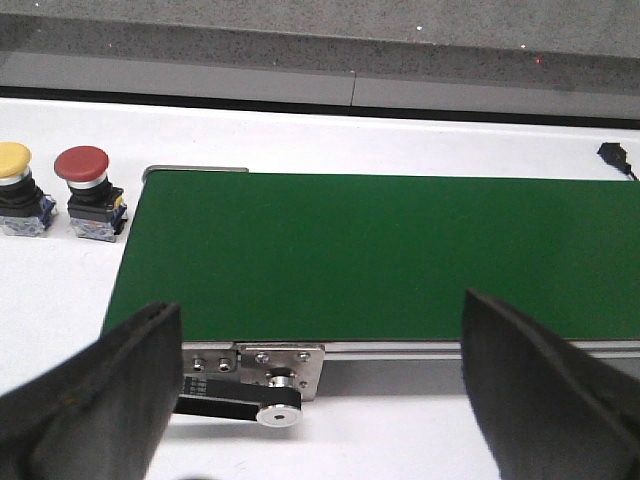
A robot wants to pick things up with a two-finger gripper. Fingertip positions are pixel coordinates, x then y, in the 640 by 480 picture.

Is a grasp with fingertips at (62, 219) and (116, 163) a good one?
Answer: Yes

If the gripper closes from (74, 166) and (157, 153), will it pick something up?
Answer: No

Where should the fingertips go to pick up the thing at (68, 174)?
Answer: [[56, 182], [124, 198]]

